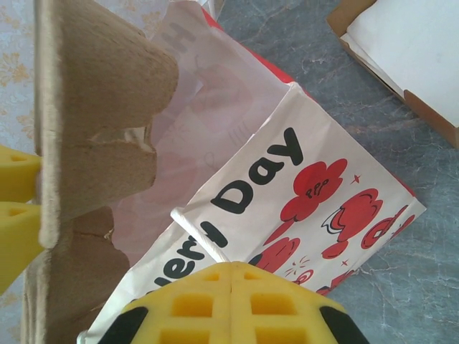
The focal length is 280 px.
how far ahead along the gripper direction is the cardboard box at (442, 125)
Ignoring sideways offset, the cardboard box at (442, 125) is ahead of the fingertips along the tool axis by 17.5 centimetres.
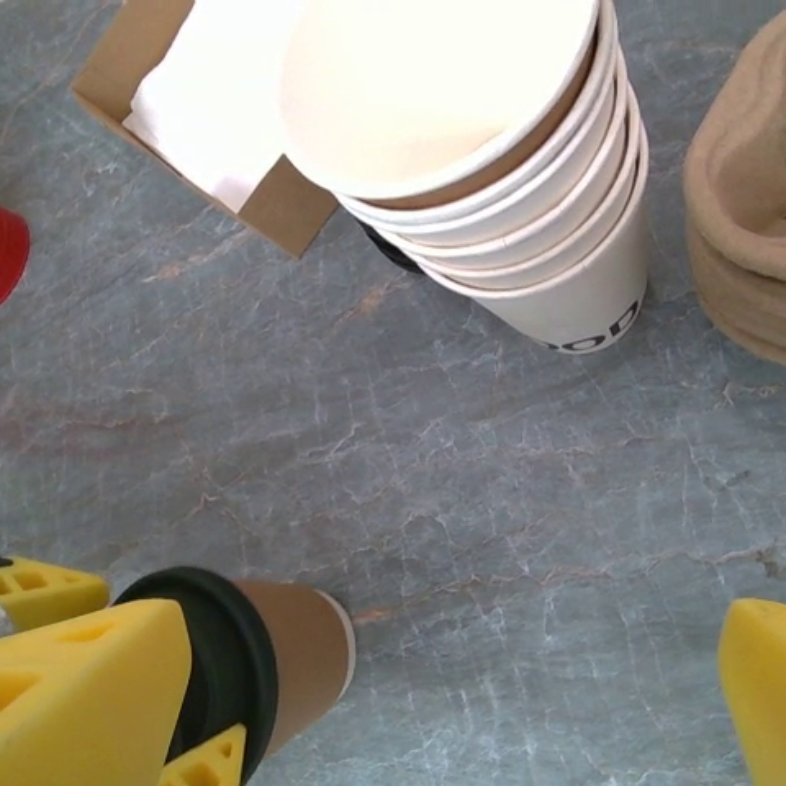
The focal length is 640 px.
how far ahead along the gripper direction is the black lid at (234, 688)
Ignoring sideways offset, the black lid at (234, 688) is ahead of the fingertips along the tool axis by 8.3 centimetres.
